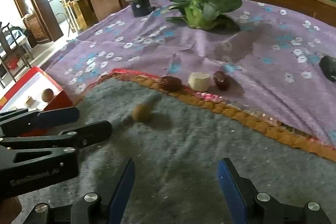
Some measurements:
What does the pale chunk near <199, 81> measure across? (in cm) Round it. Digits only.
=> 3
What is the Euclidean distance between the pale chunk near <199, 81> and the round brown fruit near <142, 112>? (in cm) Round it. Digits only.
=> 8
